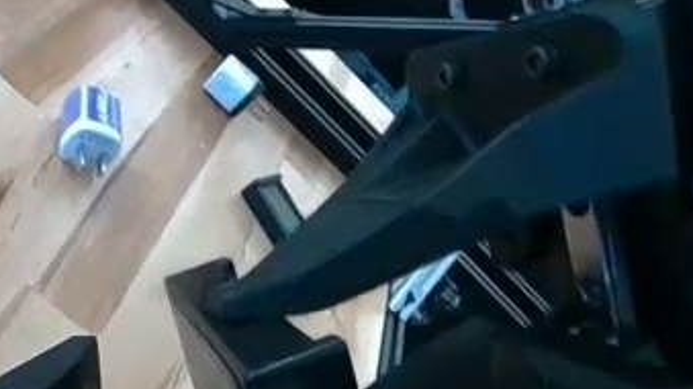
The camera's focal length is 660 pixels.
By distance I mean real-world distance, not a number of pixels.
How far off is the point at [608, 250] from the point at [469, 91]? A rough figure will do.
44 millimeters
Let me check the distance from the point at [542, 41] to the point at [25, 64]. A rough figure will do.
333 millimeters
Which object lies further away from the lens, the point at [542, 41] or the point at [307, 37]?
the point at [307, 37]
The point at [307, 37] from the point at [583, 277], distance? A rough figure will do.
424 millimeters
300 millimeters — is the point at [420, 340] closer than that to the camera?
no
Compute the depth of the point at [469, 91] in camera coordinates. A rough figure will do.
138 millimeters
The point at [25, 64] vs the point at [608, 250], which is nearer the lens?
the point at [608, 250]
